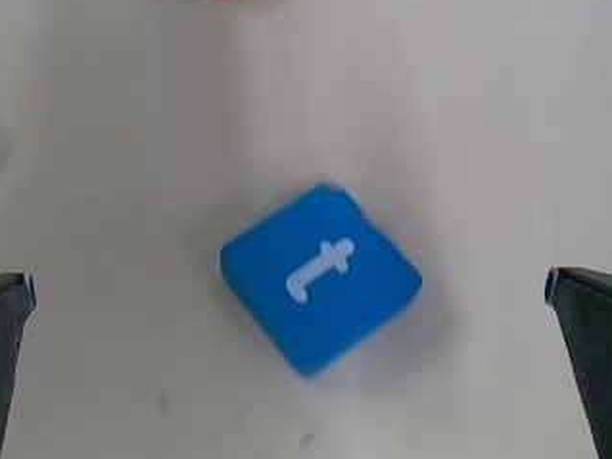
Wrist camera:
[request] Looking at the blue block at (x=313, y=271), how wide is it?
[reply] 0.031 metres
